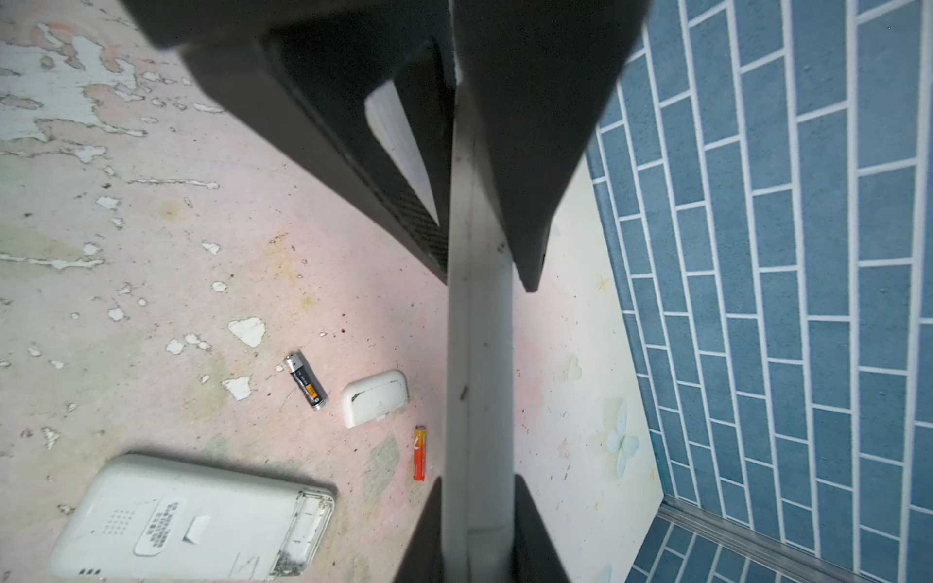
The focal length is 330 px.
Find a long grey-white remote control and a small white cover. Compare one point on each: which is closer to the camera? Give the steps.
Long grey-white remote control: pixel (479, 353), depth ~ 6.7 cm
Small white cover: pixel (375, 399), depth ~ 27.0 cm
Depths: 6.7 < 27.0
Answer: long grey-white remote control
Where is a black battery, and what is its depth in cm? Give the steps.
Position in the image: (306, 382)
Edges: (289, 353), (323, 406)
Apparent size = sqrt((323 - 289)**2 + (406 - 353)**2) = 63 px
Real size ~ 4.3 cm
Depth = focal length * real size / apparent size = 330 * 4.3 / 63 = 22.5 cm
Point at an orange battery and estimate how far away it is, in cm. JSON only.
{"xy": [419, 452], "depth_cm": 29.7}
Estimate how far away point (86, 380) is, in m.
0.178
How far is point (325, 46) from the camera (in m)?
0.052
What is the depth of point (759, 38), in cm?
33.7
